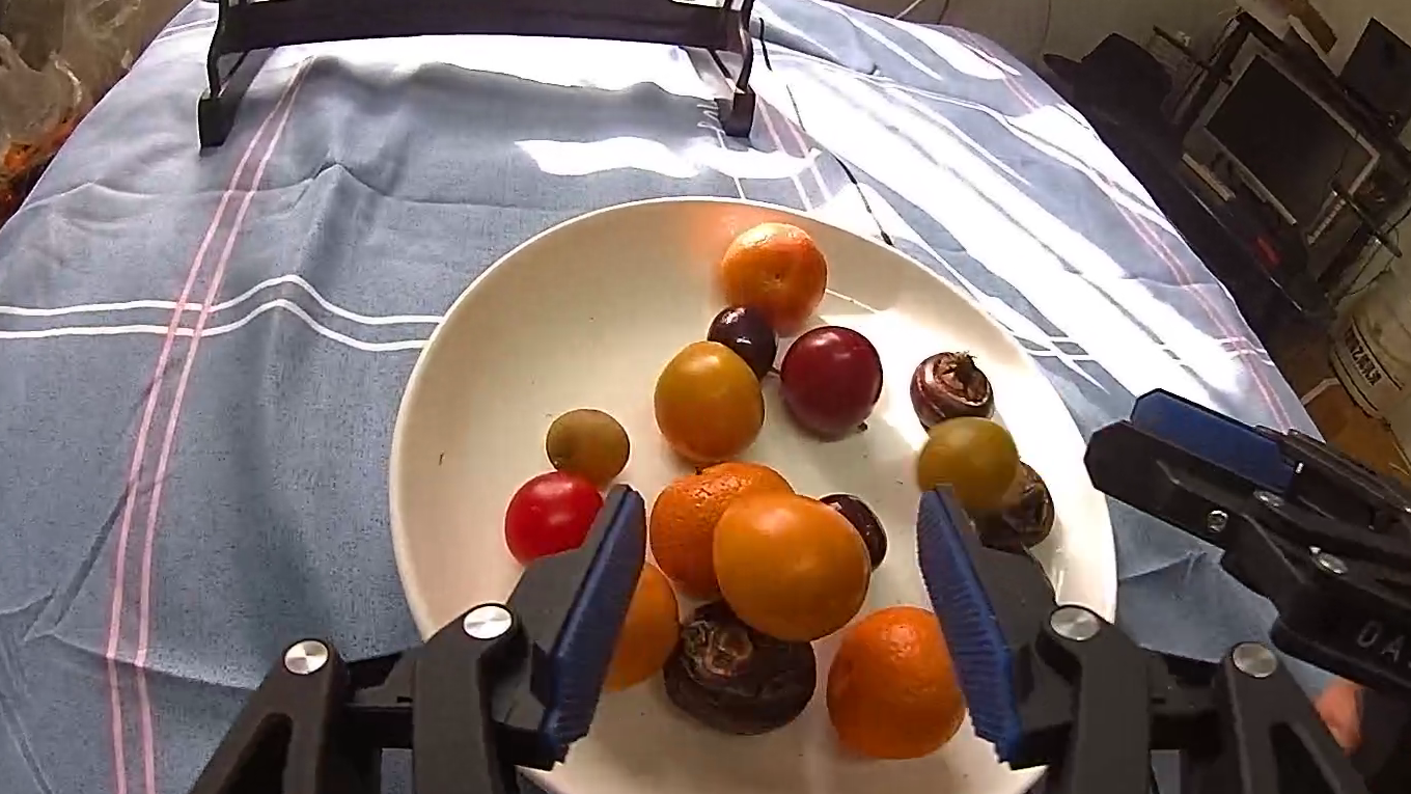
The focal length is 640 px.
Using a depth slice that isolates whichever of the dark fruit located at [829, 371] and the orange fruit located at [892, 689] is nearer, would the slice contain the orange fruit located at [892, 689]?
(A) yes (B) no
A
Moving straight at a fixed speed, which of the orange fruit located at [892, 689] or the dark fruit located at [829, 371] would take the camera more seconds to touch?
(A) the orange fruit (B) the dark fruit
B
